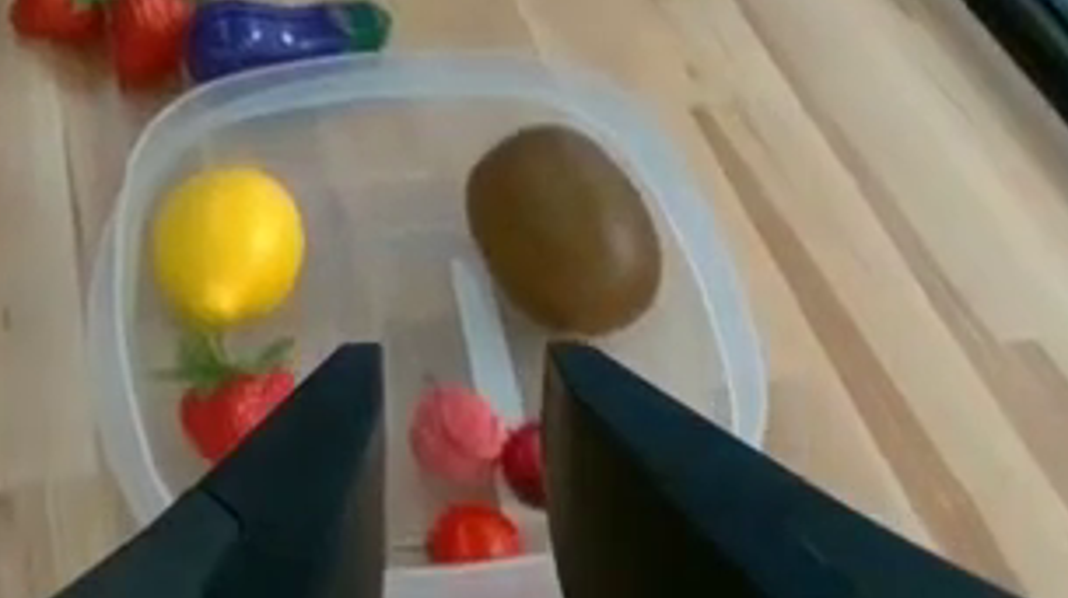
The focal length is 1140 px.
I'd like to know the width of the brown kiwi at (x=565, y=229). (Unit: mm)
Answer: 50 mm
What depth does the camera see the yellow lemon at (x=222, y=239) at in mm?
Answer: 327 mm
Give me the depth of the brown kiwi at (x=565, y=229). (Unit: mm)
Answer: 324 mm
